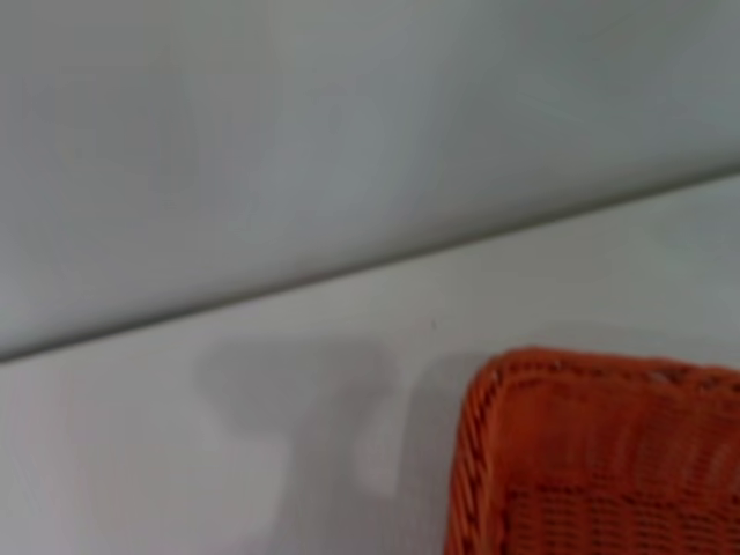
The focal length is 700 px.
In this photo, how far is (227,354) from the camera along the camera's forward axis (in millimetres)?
402

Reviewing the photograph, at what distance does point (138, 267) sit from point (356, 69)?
6.56 inches

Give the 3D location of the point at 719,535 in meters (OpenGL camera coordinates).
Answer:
(0.177, -0.127, -0.352)

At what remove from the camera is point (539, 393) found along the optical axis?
0.319 metres

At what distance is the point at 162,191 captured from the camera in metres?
0.342

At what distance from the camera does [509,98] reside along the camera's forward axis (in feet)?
1.156

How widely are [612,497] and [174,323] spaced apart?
25.7 cm

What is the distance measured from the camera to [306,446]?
375 mm

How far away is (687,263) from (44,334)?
387 mm

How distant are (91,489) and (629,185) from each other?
1.219 feet

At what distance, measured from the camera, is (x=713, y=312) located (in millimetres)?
419

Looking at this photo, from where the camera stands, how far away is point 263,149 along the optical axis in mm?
337

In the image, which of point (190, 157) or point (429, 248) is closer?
point (190, 157)

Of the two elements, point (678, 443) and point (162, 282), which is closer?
point (678, 443)

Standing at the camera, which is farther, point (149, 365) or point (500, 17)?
point (149, 365)

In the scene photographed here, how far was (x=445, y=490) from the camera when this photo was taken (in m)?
0.365

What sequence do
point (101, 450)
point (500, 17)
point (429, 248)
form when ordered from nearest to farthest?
1. point (500, 17)
2. point (101, 450)
3. point (429, 248)

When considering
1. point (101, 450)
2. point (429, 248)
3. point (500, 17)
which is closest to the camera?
point (500, 17)

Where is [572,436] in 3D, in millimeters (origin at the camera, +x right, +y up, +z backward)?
(103, -76, -347)

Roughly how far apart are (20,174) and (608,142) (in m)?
0.312

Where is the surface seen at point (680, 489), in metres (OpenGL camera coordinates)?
(0.160, -0.105, -0.358)

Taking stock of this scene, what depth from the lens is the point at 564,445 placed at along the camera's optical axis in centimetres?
35.1

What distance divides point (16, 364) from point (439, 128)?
0.268 m
